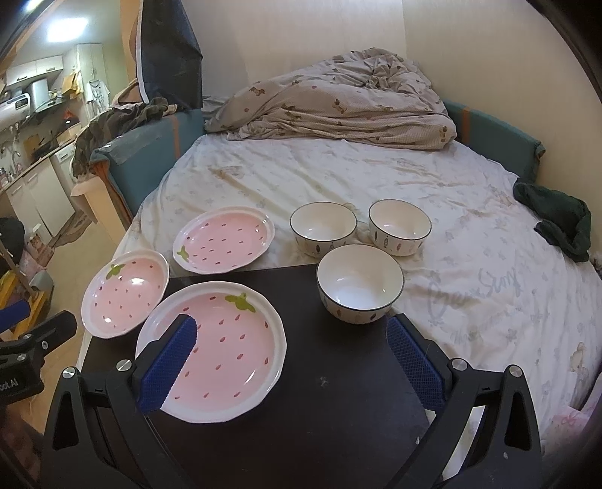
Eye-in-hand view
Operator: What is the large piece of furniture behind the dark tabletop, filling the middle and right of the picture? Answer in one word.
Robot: Bed
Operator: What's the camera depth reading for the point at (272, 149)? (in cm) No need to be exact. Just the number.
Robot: 85
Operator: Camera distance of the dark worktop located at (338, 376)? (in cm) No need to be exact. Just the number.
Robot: 24
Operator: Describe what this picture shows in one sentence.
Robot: Three pink strawberry-style plates and three white bowls sit on a dark tabletop and the edge of a bed, with black gripper fingers in the foreground and a kitchen area in the background on the left.
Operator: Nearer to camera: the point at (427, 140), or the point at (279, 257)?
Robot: point at (279, 257)
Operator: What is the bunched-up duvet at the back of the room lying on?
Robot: The bed
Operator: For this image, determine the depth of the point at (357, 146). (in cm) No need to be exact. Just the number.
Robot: 80
